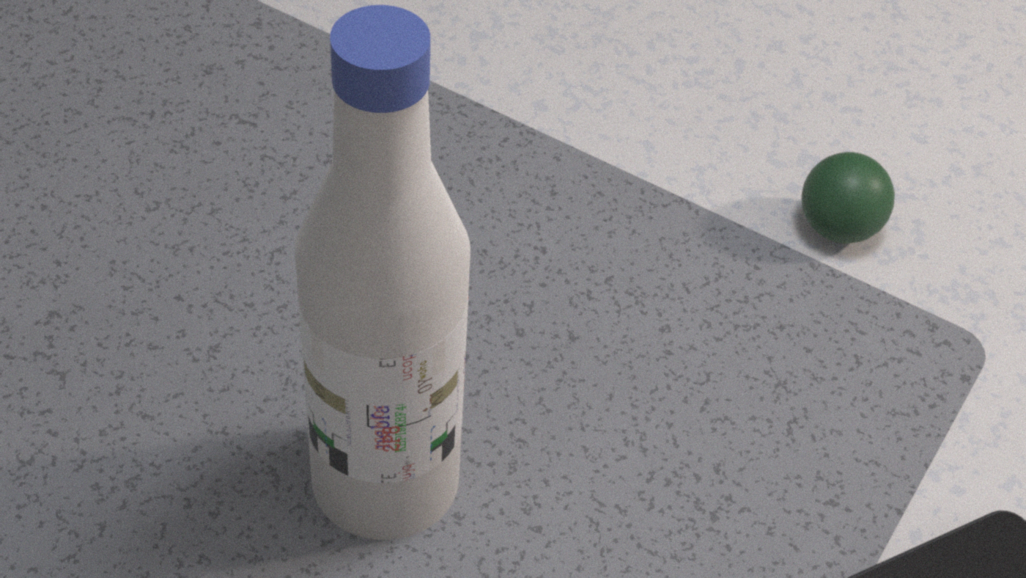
how far away is the bottle seen at (382, 292) from the ball seen at (848, 197)
Answer in cm. Leave out the unit.
28.2

How distant is the spot at pixel (467, 456) from the spot at pixel (435, 408) in cm? Leave out the unit.
8.6

Between the spot at pixel (293, 283) and the spot at pixel (95, 372), what's the distance in cm? Leave out the unit.
9.6

camera to the ball seen at (848, 197) distance pls
Answer in cm. Leave out the unit.
71.2

How far is the bottle seen at (382, 292) from me, looking through this camera in cm? Leave out the unit.
51.3

What's the camera's distance to the spot at pixel (293, 283) in cm? Leave out the unit.
70.6

Camera distance of the spot at pixel (95, 372) in cm? Leave out the unit.
66.7

